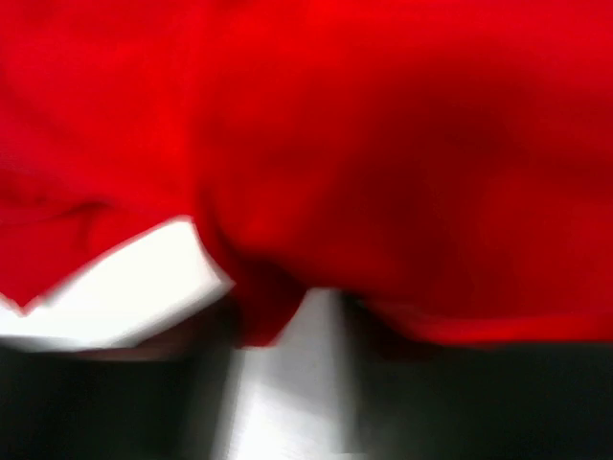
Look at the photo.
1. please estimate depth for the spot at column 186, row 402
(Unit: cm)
Somewhere near 6.9 centimeters.
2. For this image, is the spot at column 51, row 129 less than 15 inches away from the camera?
yep
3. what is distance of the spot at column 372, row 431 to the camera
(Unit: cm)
Roughly 6.7 centimeters.
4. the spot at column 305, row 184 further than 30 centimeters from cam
nope
